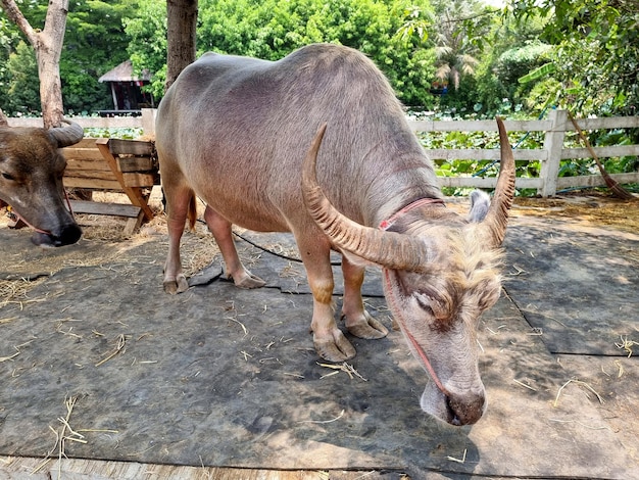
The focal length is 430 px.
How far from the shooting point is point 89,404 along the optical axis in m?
2.54

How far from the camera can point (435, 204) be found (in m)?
2.27

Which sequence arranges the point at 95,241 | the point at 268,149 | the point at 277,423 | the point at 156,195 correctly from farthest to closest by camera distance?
the point at 156,195 > the point at 95,241 > the point at 268,149 > the point at 277,423

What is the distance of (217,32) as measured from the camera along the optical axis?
2608 centimetres

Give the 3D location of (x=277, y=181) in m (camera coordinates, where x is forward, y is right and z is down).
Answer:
(2.94, -0.29, -0.40)

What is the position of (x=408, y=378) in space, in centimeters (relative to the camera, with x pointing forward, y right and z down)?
(274, 58, 89)

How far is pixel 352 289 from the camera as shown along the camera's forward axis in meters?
3.28

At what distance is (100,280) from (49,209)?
85 centimetres

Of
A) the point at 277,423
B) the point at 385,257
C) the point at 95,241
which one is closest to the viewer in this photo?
the point at 385,257

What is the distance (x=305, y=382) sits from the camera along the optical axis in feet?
8.96

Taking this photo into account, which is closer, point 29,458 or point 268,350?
point 29,458

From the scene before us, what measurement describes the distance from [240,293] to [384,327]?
1.45 metres

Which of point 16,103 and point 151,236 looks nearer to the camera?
point 151,236

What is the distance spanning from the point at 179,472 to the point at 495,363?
6.80ft

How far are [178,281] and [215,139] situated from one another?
5.21 feet

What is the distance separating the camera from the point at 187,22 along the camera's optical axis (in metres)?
5.79

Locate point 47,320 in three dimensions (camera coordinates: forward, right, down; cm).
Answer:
(359, -229, 68)

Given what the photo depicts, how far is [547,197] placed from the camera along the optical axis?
7.86 m

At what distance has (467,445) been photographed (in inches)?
85.7

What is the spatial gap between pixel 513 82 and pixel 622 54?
26.8m

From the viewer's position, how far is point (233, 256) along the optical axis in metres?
4.28

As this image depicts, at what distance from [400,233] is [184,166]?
2.43 metres
